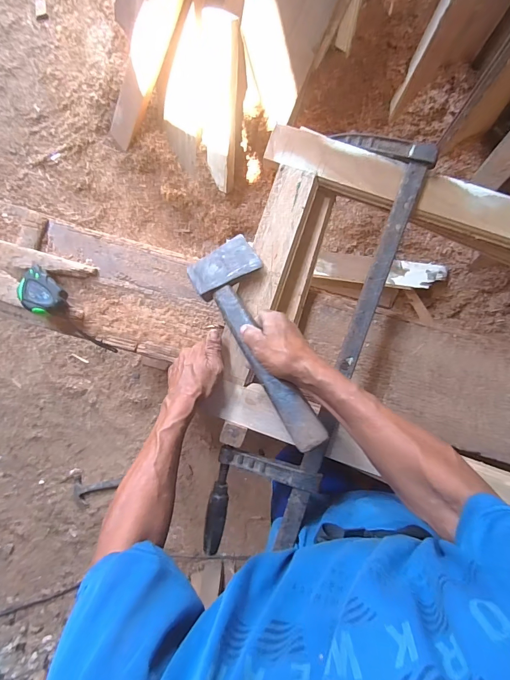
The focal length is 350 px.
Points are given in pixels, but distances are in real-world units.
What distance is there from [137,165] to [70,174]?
0.260 meters

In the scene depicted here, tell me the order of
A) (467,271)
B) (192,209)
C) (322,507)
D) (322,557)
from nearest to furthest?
(322,557) < (322,507) < (467,271) < (192,209)

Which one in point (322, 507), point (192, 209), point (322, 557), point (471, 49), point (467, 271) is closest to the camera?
point (322, 557)

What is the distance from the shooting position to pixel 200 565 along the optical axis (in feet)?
4.225

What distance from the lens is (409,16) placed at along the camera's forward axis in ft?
2.596

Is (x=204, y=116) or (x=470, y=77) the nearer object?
(x=470, y=77)

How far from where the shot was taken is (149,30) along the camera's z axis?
3.117 ft

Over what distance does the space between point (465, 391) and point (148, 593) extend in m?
0.572

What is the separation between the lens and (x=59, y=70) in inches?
49.20

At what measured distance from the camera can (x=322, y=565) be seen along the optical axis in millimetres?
386

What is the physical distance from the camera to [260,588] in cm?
36.1

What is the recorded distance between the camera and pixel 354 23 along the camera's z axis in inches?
33.24

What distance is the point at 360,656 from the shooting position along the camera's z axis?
0.237 metres

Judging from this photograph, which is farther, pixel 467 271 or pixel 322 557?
pixel 467 271

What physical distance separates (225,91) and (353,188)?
2.016 feet

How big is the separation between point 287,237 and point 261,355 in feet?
0.723

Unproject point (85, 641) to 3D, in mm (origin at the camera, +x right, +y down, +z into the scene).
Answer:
(-138, 246, 289)

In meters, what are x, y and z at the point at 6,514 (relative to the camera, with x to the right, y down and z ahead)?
(-0.930, 0.654, 1.329)

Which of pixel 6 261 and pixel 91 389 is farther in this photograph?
pixel 91 389

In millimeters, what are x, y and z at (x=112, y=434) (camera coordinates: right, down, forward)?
(-522, 346, 1303)

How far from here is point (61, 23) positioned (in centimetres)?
123.2

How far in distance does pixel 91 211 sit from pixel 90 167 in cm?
15.4

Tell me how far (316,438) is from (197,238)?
967 millimetres
